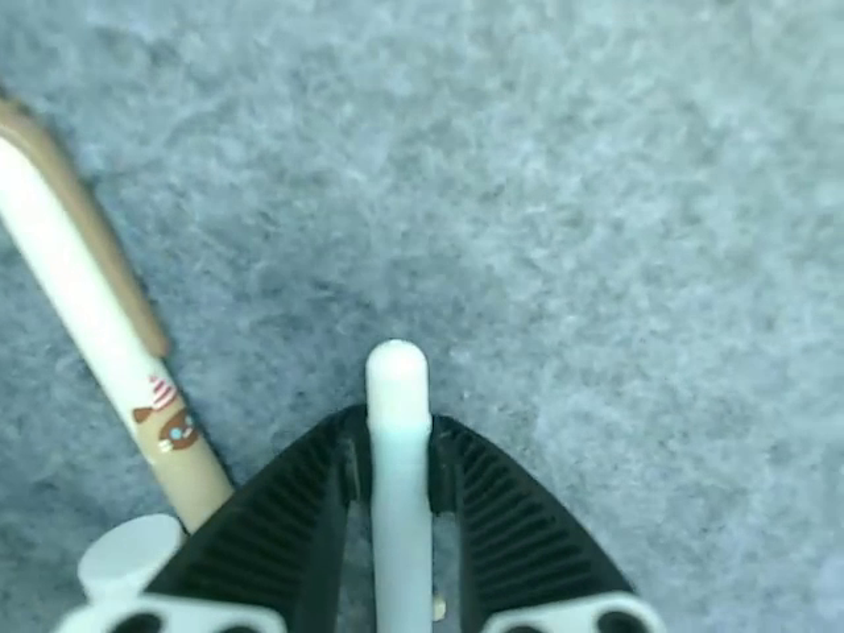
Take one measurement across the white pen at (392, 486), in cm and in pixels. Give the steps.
True span: about 1.1 cm
Endpoints: (372, 487), (427, 485)
Apparent span = sqrt((427 - 372)^2 + (487 - 485)^2) = 55 px
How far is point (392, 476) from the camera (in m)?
0.111
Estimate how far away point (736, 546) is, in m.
0.127
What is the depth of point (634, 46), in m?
0.091
